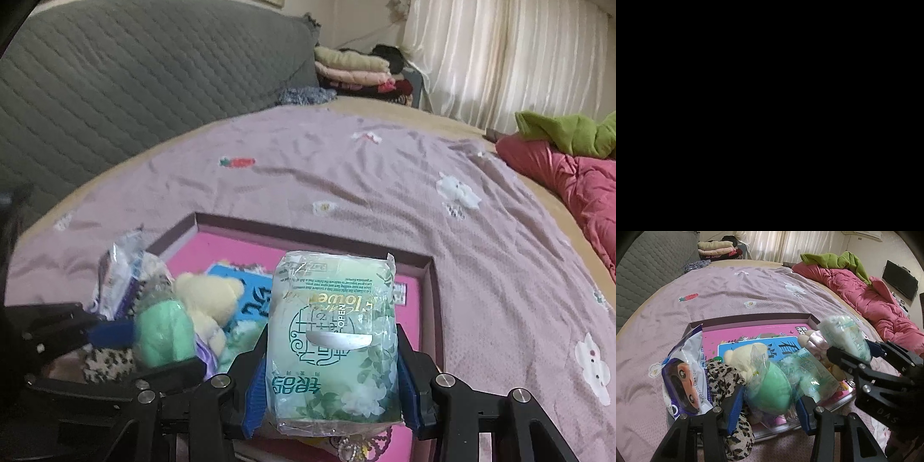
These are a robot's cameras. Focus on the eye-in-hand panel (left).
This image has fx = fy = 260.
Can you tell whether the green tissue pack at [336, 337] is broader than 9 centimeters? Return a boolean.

false

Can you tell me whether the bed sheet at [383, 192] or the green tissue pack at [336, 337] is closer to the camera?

the green tissue pack

